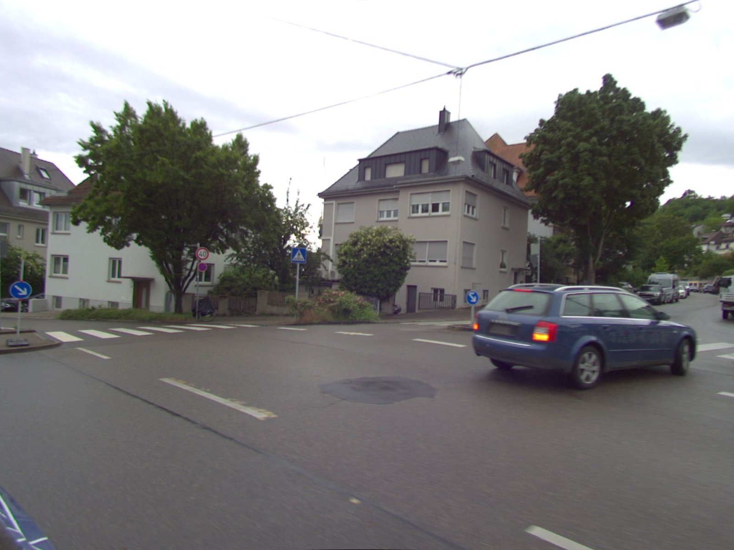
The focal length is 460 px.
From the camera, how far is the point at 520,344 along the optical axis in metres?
6.34

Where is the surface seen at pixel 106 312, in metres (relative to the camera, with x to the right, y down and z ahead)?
(-14.29, 1.99, 24.96)

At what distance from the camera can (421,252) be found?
2892cm

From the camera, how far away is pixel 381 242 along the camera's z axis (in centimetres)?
2427

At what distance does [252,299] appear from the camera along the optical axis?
2700 cm

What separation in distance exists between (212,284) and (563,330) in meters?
29.9

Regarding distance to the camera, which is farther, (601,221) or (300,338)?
(601,221)

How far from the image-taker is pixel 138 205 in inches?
822

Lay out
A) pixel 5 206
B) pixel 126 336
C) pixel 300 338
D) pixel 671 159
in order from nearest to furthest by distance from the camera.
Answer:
1. pixel 300 338
2. pixel 126 336
3. pixel 671 159
4. pixel 5 206

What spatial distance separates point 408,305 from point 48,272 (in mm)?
25520

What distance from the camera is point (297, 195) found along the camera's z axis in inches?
1146

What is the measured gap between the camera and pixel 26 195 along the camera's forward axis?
1608 inches

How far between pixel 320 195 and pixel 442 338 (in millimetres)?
25658

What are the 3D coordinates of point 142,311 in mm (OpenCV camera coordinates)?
(-11779, 1880, 23938)

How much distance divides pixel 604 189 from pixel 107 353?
92.0 ft

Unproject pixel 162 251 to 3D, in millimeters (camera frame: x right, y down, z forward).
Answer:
(-9950, -1125, 22212)

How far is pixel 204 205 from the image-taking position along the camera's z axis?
74.1 feet

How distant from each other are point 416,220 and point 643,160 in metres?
13.2

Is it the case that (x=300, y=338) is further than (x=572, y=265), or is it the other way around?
(x=572, y=265)

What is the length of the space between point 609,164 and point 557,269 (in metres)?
10.2

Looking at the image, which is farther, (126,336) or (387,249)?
(387,249)

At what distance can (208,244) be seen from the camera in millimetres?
23205

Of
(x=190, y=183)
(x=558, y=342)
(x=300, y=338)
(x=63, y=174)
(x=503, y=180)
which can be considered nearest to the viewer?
(x=558, y=342)
